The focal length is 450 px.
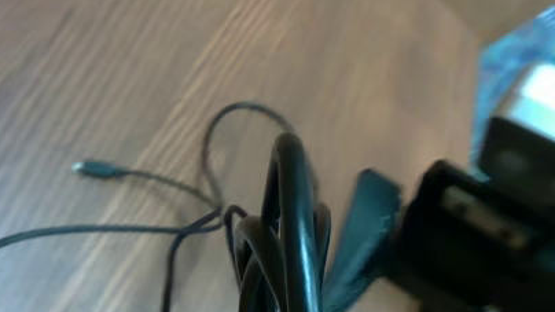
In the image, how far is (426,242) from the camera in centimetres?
20.2

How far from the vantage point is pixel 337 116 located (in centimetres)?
57.3

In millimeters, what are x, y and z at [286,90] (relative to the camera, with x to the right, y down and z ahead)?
(12, -78, 543)

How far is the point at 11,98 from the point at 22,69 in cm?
2.9

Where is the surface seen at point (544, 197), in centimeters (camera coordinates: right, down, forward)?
(8.8, 1.3, 14.0)

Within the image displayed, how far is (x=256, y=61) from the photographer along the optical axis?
536 mm

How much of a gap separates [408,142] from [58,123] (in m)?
0.44

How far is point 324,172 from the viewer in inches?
20.72

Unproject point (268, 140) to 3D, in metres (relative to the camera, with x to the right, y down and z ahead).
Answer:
(-0.009, -0.016, 0.501)

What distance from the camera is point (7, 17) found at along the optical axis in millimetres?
405

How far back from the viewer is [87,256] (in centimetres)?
36.2

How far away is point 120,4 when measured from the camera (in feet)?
1.54

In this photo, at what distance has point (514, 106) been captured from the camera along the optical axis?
0.12m

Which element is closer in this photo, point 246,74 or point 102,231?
point 102,231

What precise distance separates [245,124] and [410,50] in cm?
36.2

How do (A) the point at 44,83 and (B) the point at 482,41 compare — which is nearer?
(A) the point at 44,83

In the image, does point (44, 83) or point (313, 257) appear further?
point (44, 83)

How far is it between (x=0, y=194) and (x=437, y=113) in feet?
1.92

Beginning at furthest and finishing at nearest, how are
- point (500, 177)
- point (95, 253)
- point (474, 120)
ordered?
point (474, 120), point (95, 253), point (500, 177)

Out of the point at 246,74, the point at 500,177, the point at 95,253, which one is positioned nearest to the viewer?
the point at 500,177

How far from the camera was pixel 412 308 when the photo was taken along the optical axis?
1.694 feet

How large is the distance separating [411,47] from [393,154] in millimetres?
218

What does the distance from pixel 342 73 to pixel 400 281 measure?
0.43 meters
